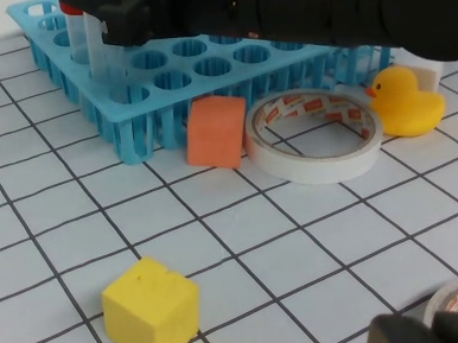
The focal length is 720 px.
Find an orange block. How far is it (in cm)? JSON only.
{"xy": [215, 132], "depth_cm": 47.9}
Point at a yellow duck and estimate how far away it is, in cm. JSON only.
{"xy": [405, 103], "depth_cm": 50.4}
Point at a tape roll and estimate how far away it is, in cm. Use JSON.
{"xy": [312, 134], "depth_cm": 52.3}
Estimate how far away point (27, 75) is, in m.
0.614
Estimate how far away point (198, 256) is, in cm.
42.4
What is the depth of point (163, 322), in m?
0.341
